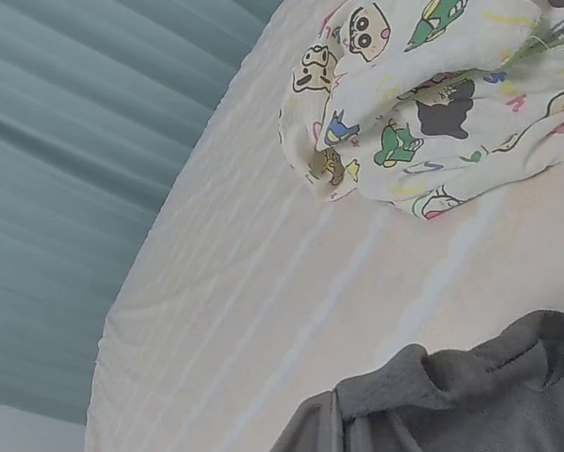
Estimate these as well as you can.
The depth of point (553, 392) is 12 cm.
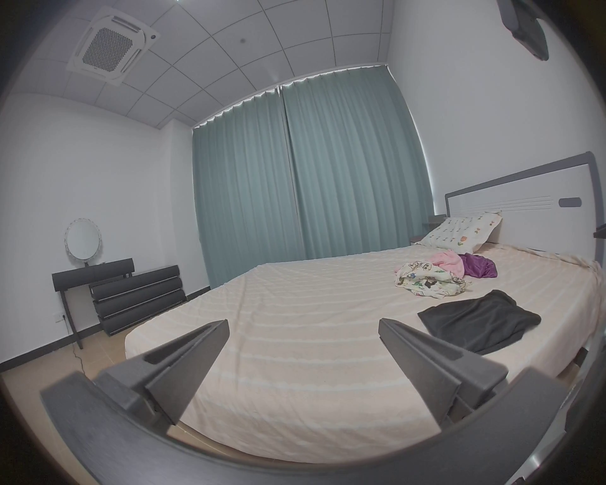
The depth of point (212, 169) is 223 cm.
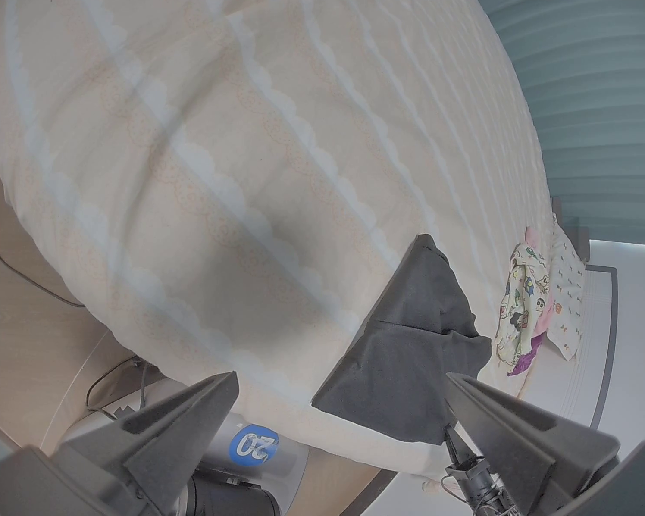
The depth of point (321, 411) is 19 cm.
